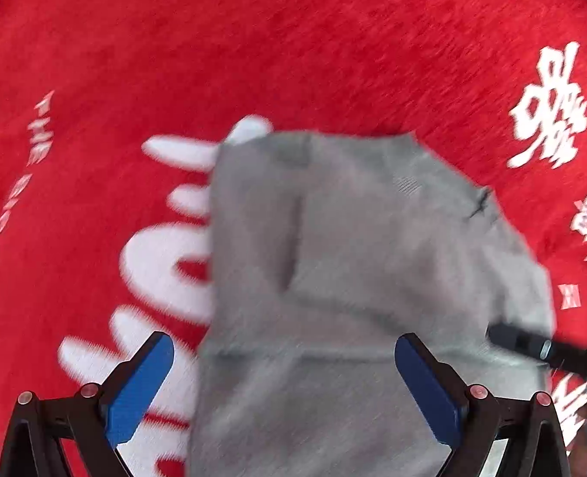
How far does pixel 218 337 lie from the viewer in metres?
0.145

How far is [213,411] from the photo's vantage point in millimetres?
126

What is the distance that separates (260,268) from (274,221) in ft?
0.116

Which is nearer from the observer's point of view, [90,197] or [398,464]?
[398,464]

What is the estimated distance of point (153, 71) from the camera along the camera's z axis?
0.169 metres

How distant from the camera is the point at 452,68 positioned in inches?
6.53

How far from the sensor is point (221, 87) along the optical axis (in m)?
0.189

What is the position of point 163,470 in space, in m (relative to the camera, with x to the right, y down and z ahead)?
(-0.080, 0.144, 0.104)

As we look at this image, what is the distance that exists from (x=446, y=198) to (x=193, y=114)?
0.860 feet

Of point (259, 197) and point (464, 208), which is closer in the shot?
point (259, 197)

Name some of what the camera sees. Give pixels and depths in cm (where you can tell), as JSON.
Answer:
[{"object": "red cloth", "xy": [280, 49], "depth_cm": 16.6}, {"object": "grey sweater", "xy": [345, 286]}]

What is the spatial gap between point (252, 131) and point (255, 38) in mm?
84

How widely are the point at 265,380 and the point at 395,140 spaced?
225mm

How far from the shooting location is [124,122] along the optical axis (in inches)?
7.74

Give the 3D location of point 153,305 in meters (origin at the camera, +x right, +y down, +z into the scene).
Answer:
(-0.089, 0.042, 0.151)

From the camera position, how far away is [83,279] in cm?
14.4

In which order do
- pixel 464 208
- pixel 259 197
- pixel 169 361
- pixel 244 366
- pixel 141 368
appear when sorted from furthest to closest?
pixel 464 208 → pixel 259 197 → pixel 244 366 → pixel 169 361 → pixel 141 368

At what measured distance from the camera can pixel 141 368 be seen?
0.074 meters
